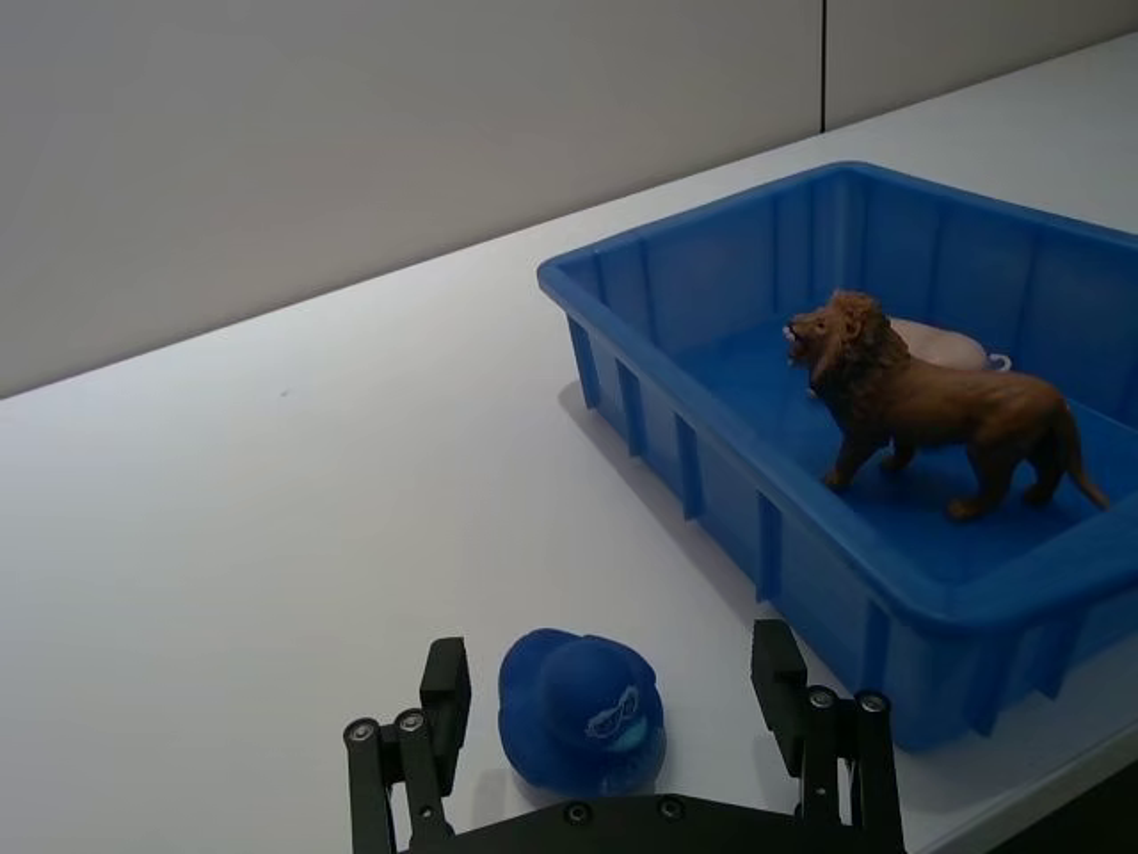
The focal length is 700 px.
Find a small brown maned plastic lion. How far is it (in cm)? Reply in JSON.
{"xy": [886, 395], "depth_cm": 22.5}
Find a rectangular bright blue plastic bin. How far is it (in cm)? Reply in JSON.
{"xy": [934, 612], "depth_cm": 14.0}
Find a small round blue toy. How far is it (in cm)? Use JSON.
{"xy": [582, 710], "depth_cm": 16.7}
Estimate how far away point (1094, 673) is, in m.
0.195
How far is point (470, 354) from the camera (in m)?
0.402
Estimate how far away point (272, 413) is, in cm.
38.3
